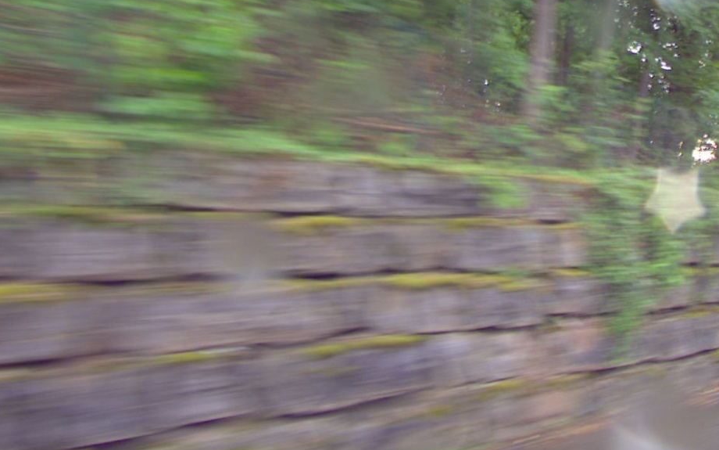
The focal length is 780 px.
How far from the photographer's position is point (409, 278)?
4.92m

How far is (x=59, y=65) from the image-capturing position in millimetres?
5002

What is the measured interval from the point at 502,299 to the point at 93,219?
2.68 meters

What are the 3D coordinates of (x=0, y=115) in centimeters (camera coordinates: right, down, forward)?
(-184, -55, 433)

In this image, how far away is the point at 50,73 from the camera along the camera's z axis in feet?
14.9

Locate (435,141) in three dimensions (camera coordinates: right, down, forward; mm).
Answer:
(701, -723, 6961)

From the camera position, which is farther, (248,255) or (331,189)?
(331,189)

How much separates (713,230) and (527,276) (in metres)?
2.72

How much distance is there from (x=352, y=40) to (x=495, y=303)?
80.4 inches

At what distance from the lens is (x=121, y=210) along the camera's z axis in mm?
4044

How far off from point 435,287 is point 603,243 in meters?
1.88

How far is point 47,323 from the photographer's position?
3728 mm

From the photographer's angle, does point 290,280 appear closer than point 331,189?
Yes

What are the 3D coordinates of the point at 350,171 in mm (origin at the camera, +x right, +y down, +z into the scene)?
(-40, -317, 4886)

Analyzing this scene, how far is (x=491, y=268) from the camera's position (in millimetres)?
5428

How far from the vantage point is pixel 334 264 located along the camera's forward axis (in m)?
4.69

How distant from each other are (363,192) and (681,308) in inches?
138

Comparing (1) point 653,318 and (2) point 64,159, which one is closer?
(2) point 64,159

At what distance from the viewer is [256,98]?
17.8 feet

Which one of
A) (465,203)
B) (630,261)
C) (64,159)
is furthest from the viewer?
(630,261)

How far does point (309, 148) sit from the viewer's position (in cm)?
476

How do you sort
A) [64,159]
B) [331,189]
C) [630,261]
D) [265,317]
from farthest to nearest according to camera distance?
[630,261] > [331,189] > [265,317] > [64,159]

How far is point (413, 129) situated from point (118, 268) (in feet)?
10.3
